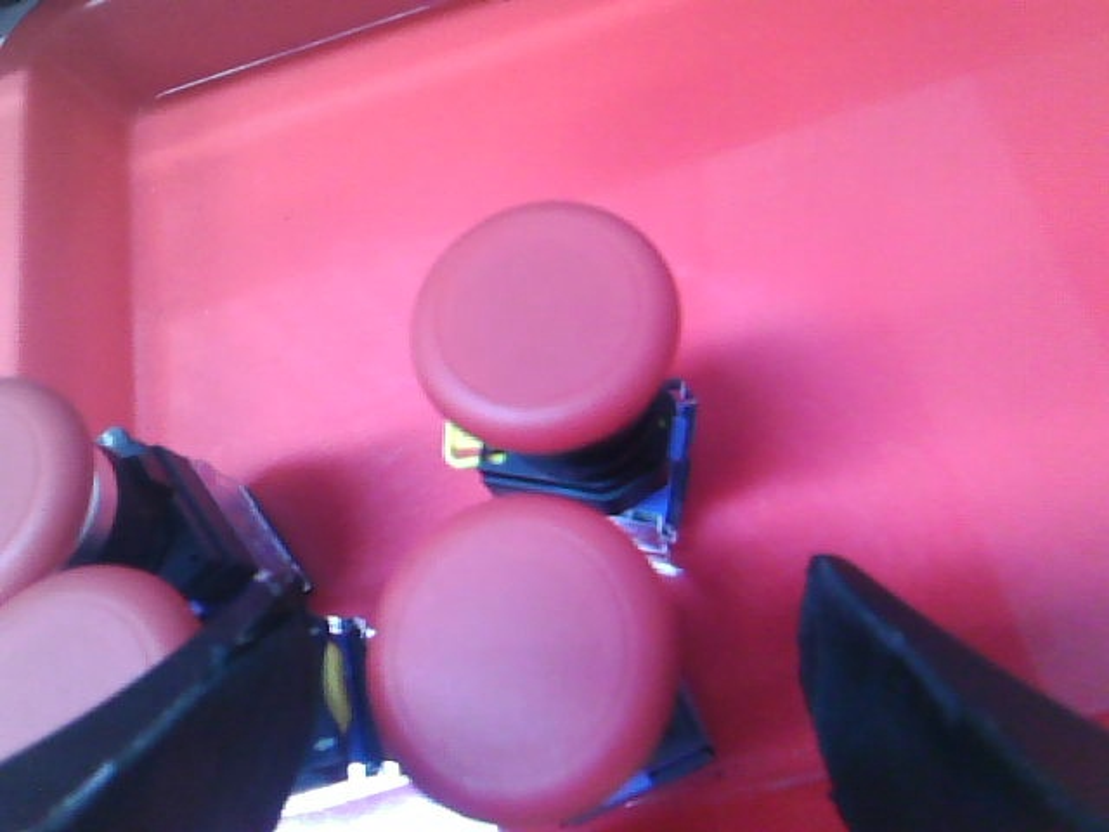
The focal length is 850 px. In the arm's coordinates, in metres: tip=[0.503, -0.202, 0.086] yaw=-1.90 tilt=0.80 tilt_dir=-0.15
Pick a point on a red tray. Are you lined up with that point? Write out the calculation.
Red tray: pixel (869, 182)
Spot straight below the gripper: (570, 630)
Gap right in the picture ≈ 0.063 m
Gap up in the picture ≈ 0.109 m
Picture right, in the arm's axes = (cos(yaw), sin(yaw)) = (cos(-1.90), sin(-1.90)) = (-0.323, -0.946)
Picture up, in the arm's axes = (-sin(yaw), cos(yaw)) = (0.946, -0.323)
Move = gap right × picture right + gap up × picture up = 0.063 × (-0.323, -0.946) + 0.109 × (0.946, -0.323) = (0.083, -0.095) m
Goal = tip + move = (0.503, -0.202) + (0.083, -0.095) = (0.586, -0.297) m
Length of the move = √(0.083² + (-0.095)²) = 0.126 m
Lined up (within 0.02 m)? 0.126 ≥ 0.02, so no
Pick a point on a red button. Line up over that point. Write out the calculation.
Red button: pixel (544, 321)
Spot straight below the gripper: (570, 630)
Gap right in the picture ≈ 0.001 m
Gap up in the picture ≈ 0.038 m
Picture right, in the arm's axes = (cos(yaw), sin(yaw)) = (cos(-1.90), sin(-1.90)) = (-0.323, -0.946)
Picture up, in the arm's axes = (-sin(yaw), cos(yaw)) = (0.946, -0.323)
Move = gap right × picture right + gap up × picture up = 0.001 × (-0.323, -0.946) + 0.038 × (0.946, -0.323) = (0.036, -0.013) m
Goal = tip + move = (0.503, -0.202) + (0.036, -0.013) = (0.539, -0.215) m
Length of the move = √(0.036² + (-0.013)²) = 0.038 m
Lined up already (within 0.02 m)? 0.038 ≥ 0.02, so no
